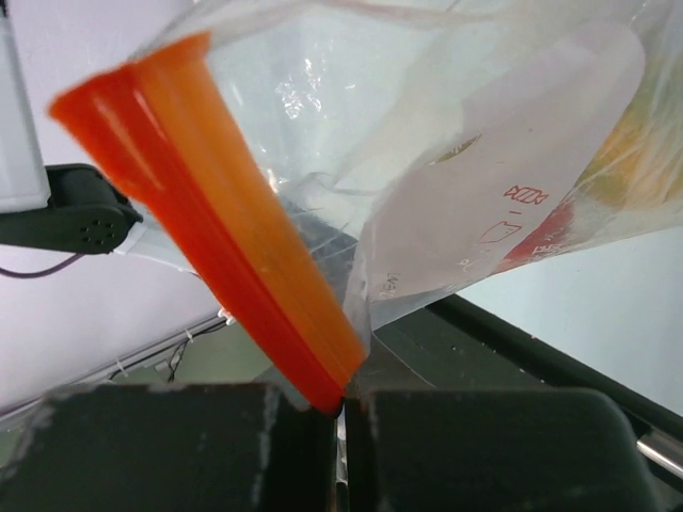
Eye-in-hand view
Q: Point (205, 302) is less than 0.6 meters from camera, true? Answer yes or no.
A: no
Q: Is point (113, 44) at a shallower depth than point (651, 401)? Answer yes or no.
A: no
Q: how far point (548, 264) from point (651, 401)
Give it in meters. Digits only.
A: 0.124
